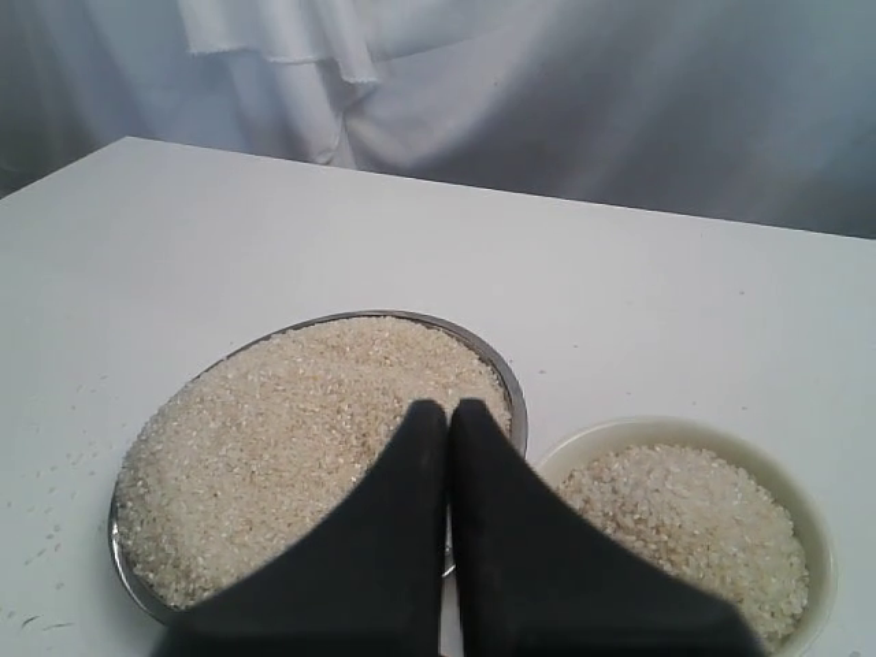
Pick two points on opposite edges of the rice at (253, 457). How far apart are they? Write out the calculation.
Physical size: about 21.6 cm
Endpoints: (119, 533), (459, 342)
Apparent size = sqrt((459 - 119)^2 + (533 - 342)^2) = 390 px
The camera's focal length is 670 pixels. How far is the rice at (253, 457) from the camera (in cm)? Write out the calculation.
Distance = focal length * physical size / apparent size = 670 * 21.6 / 390 = 37.1 cm
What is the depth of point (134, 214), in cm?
77.9
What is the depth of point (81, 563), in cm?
38.9
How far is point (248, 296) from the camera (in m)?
0.59
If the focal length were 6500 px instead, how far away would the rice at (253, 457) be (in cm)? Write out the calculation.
Distance = focal length * physical size / apparent size = 6500 * 21.6 / 390 = 360.0 cm
